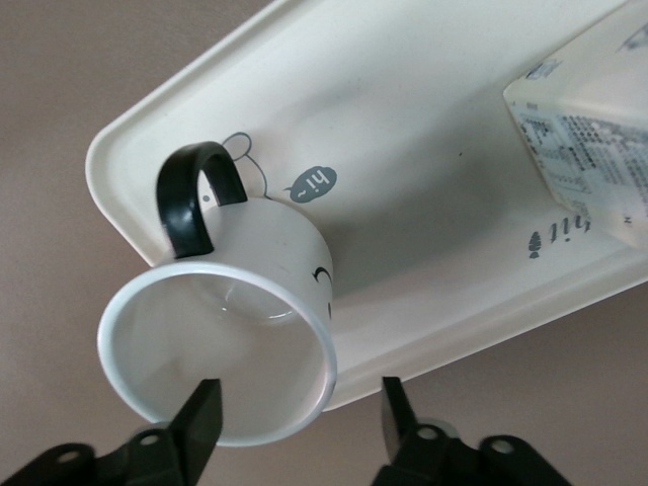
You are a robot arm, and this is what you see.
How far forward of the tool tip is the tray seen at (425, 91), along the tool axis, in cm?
Estimated 3.8 cm.
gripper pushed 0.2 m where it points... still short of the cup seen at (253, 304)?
no
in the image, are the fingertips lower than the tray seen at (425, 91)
Yes.
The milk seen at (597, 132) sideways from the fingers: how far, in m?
Maybe 0.104 m to the right.
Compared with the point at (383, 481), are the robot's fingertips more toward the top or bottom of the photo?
The robot's fingertips are closer to the top edge than the point at (383, 481).
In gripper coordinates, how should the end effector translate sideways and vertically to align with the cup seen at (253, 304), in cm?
Shift 3.5 cm to the left and 2.0 cm up.
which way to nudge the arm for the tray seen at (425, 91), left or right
Right for the tray seen at (425, 91).
